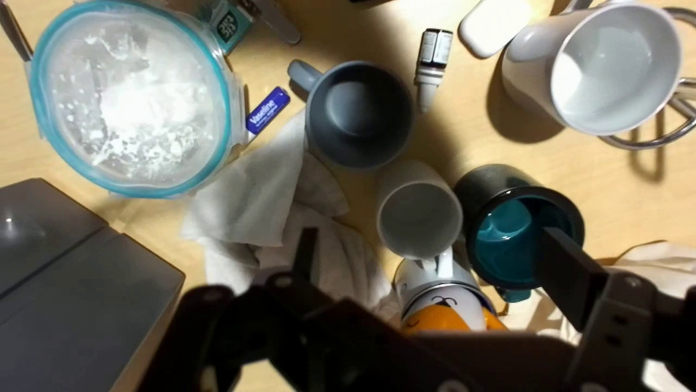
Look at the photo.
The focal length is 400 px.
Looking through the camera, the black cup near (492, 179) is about 38cm away.
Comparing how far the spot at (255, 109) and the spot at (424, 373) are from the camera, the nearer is the spot at (424, 373).
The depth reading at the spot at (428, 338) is 9cm.
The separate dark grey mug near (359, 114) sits 40cm from the camera.
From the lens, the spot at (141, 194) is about 35cm away.
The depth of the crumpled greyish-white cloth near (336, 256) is 43cm.
